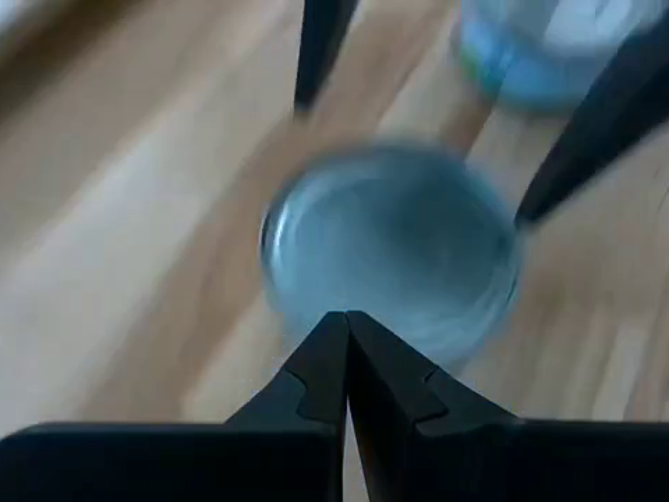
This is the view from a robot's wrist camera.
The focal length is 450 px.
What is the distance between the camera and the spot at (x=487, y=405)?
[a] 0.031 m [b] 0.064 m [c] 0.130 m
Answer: b
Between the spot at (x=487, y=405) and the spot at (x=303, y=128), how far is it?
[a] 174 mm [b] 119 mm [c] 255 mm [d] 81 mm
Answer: a
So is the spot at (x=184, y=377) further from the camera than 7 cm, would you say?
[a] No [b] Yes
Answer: b
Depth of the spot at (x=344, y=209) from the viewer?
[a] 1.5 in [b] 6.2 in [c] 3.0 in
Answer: b
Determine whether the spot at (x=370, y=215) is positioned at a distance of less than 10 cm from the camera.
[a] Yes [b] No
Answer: b
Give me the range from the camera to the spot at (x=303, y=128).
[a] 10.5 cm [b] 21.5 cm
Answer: b
